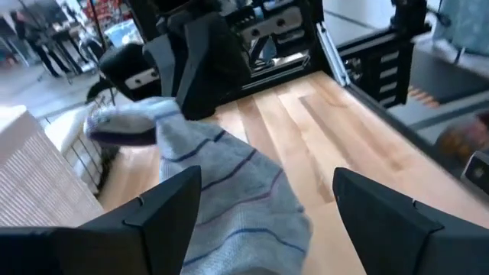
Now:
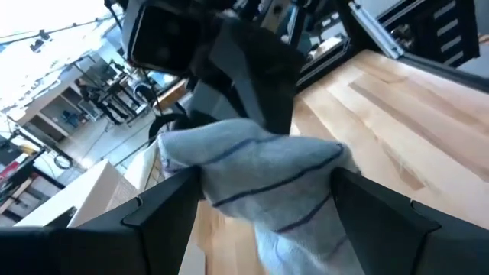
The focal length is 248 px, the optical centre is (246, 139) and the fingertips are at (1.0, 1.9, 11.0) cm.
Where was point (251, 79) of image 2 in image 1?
[198, 69]
